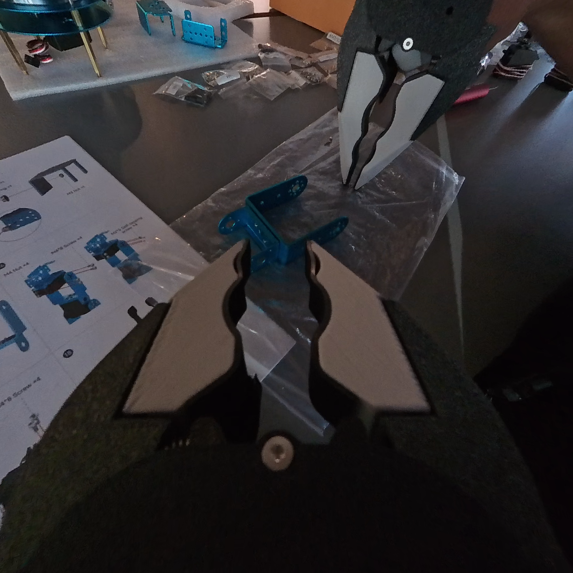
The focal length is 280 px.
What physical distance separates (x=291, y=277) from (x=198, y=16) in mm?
435

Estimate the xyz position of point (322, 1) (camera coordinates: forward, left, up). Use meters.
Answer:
(0.418, -0.057, 0.445)

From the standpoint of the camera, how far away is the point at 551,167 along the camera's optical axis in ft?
1.086

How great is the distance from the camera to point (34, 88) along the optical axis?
0.277 meters

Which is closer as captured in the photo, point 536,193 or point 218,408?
point 218,408

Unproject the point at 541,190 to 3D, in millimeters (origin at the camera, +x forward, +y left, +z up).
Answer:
(306, -276, 105)

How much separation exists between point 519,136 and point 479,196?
0.159 m

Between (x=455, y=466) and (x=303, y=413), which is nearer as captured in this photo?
(x=455, y=466)

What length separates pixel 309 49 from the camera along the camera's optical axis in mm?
412

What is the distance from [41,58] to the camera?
0.950 ft

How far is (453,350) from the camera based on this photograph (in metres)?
0.201

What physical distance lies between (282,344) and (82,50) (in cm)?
43.1

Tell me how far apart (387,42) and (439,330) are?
20.2 cm

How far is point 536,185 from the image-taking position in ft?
1.016

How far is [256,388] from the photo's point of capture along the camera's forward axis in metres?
0.173

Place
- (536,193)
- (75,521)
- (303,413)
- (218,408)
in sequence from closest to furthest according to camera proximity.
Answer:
1. (75,521)
2. (218,408)
3. (303,413)
4. (536,193)

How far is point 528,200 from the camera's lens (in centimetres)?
29.5

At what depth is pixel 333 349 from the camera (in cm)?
7.8

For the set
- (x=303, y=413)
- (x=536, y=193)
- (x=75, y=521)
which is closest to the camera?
(x=75, y=521)

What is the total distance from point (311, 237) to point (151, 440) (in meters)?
0.171

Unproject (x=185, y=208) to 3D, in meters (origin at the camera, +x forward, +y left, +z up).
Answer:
(0.233, 0.086, 0.066)

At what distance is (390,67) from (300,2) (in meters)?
0.384
